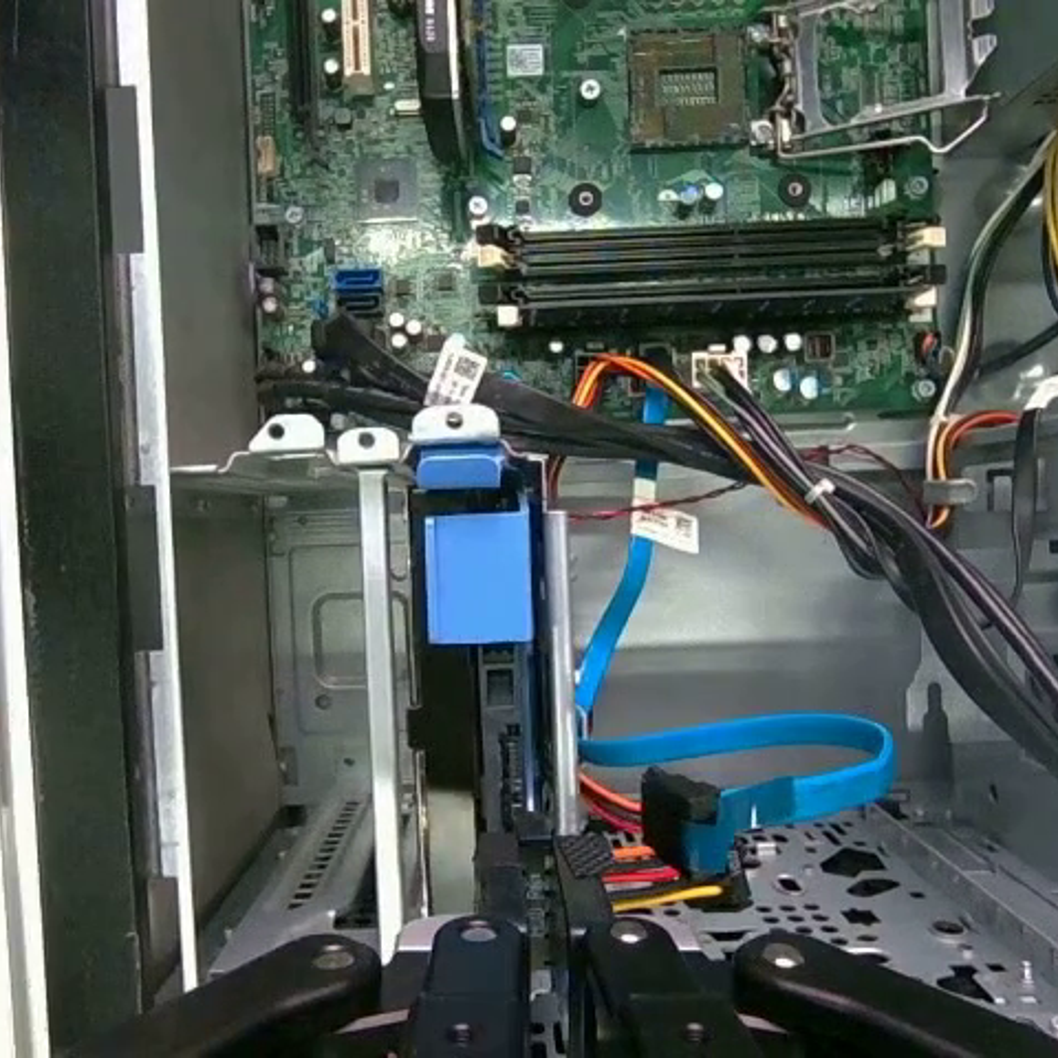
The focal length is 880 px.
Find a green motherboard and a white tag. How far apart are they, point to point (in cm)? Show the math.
Green motherboard: pixel (616, 111), depth ≈ 31.4 cm
White tag: pixel (666, 527), depth ≈ 27.3 cm
Gap across the image ≈ 15.1 cm
Depth gap = 31.4 − 27.3 = 4.1 cm
Straight-line distance = √(gap across the image² + depth gap²) = √(15.1² + 4.1²) = 15.6 cm
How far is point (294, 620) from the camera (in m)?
0.332
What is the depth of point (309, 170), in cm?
31.7
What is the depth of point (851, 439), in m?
0.320
